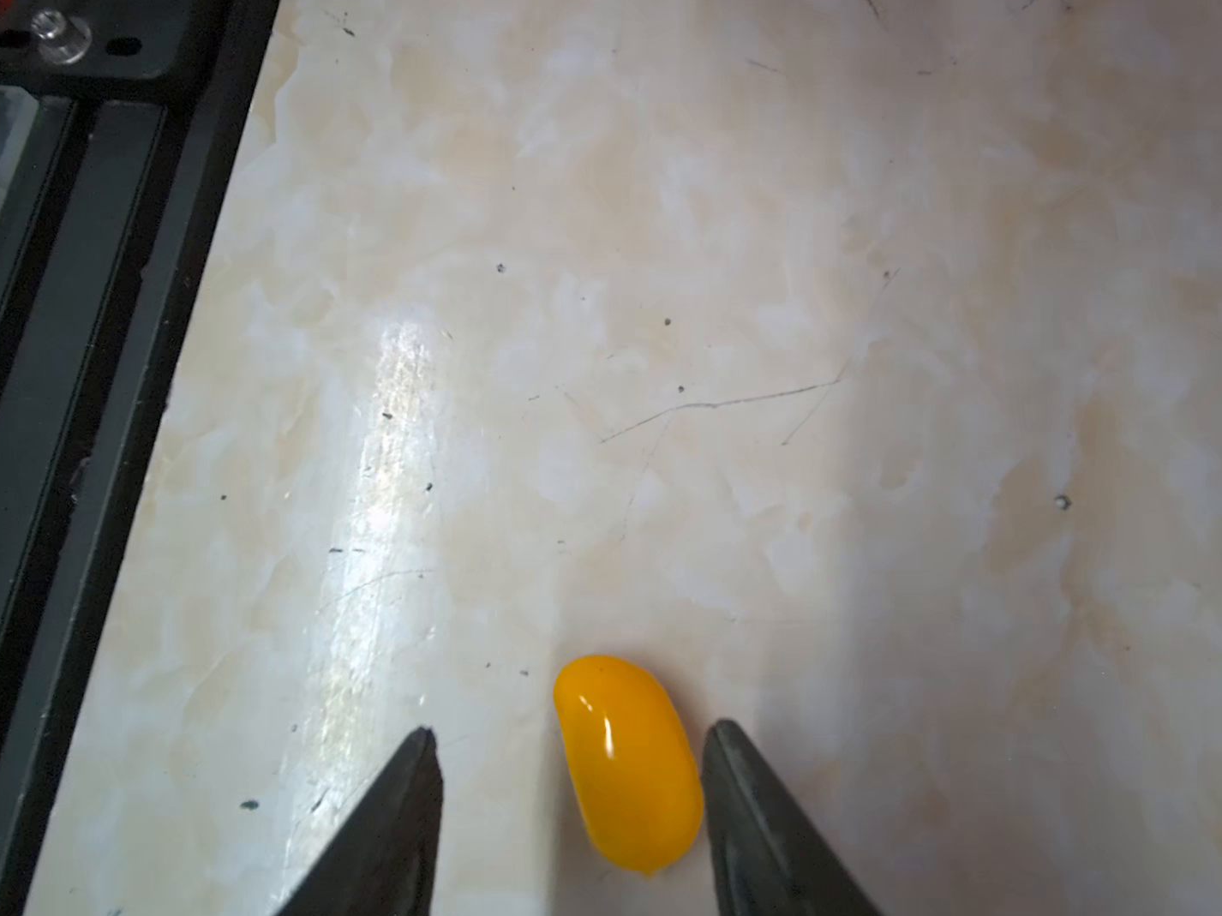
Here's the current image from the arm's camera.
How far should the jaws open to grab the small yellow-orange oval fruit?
1.0 in
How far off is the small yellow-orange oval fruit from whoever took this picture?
4.4 in
